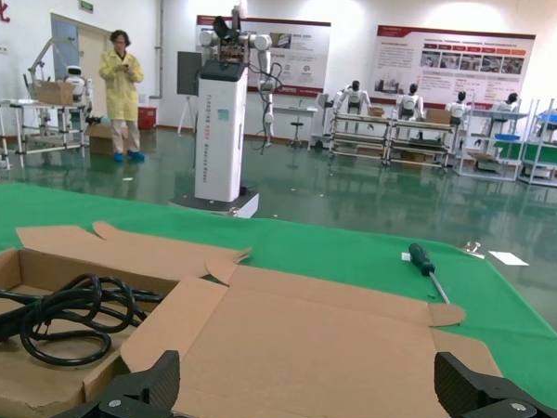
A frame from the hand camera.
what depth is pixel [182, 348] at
It's 34 cm away.

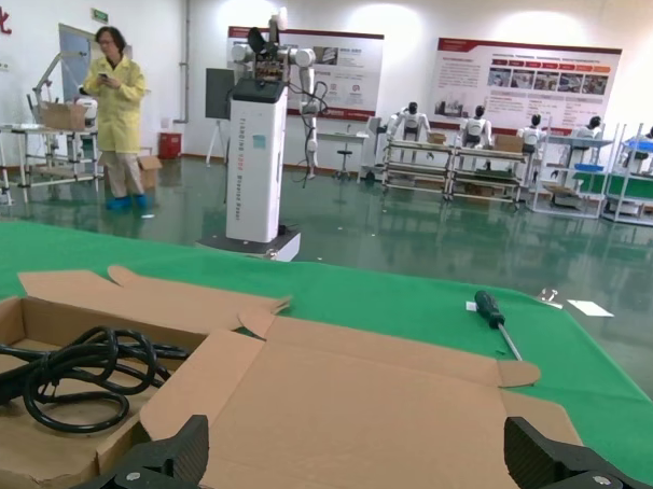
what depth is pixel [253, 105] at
It's 241 cm away.

